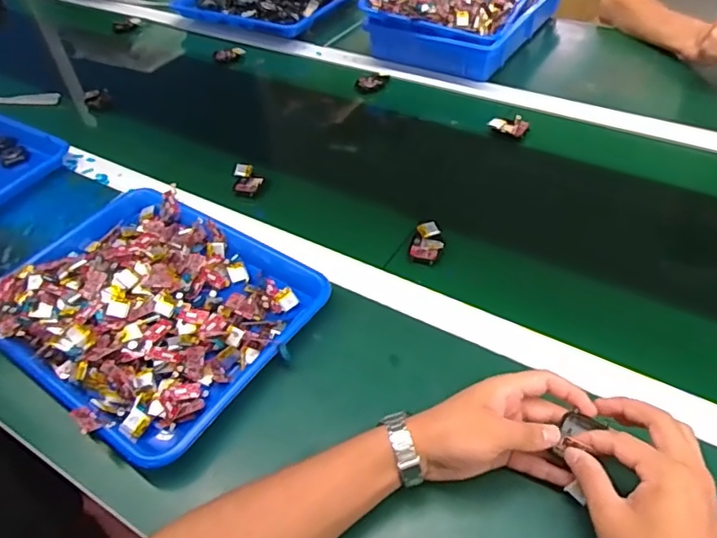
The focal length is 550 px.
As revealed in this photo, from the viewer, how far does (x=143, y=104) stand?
161.2 centimetres

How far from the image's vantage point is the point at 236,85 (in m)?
1.784

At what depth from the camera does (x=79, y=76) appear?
145.4 cm

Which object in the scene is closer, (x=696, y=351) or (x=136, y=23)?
(x=696, y=351)

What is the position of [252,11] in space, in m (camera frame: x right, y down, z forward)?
(-0.198, -0.482, 1.040)

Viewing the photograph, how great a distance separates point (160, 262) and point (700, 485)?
1.734ft

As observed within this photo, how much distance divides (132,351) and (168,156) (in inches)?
52.84

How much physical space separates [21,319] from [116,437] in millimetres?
174

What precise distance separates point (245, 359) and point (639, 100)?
2.473 feet

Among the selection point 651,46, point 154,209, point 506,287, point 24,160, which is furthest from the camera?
point 651,46

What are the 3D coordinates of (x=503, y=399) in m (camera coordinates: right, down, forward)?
(0.112, 0.100, 0.422)

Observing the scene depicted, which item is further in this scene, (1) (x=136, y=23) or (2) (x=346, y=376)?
(1) (x=136, y=23)

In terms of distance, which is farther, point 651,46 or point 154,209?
point 651,46

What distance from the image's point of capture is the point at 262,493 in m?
0.397

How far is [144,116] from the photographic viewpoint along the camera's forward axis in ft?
5.351

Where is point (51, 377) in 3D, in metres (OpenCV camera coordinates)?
(-0.295, 0.104, 0.541)

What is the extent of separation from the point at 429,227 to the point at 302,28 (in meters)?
0.559

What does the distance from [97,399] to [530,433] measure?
0.392m

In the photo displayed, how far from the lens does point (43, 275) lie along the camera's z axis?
1.955 feet

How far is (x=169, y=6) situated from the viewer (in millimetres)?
1121

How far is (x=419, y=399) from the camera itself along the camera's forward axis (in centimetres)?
51.4

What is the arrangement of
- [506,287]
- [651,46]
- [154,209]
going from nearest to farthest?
[506,287] → [154,209] → [651,46]

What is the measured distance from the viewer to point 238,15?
1.040 m
